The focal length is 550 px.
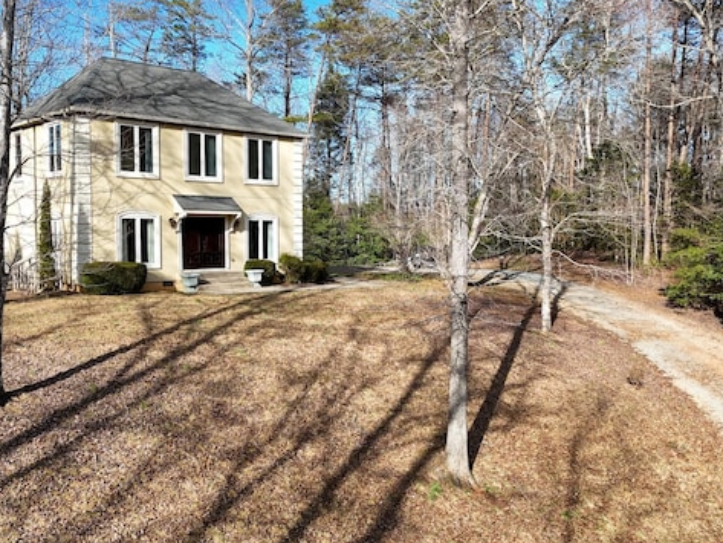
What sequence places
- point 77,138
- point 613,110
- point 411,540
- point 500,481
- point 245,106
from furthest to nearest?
point 613,110
point 245,106
point 77,138
point 500,481
point 411,540

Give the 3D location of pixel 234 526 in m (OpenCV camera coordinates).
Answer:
(-1.27, 2.56, 5.51)

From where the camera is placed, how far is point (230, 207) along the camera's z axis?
57.1 feet

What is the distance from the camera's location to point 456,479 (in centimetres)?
670

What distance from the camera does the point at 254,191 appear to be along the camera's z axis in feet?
61.3

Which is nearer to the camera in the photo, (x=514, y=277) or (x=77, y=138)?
(x=77, y=138)

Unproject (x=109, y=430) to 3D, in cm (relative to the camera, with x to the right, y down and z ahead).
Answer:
(-319, 201, 694)

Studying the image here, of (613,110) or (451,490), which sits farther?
(613,110)

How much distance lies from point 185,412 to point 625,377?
826 centimetres

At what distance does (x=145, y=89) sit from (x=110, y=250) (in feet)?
18.3

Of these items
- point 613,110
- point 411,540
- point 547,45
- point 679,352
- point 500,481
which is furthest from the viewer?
point 613,110

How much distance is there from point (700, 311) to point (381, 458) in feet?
47.7

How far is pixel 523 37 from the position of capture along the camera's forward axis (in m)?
11.0

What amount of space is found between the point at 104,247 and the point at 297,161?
709 centimetres

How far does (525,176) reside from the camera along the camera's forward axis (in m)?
13.2

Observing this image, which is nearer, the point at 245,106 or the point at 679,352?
the point at 679,352

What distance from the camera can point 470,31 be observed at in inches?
265

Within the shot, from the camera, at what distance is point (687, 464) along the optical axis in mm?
7599

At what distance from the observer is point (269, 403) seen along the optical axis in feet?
26.9

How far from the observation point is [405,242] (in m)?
19.2

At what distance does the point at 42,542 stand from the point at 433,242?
6.51 metres

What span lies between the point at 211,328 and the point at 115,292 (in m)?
5.18

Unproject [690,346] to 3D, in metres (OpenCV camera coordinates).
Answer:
(7.81, 1.78, 13.08)
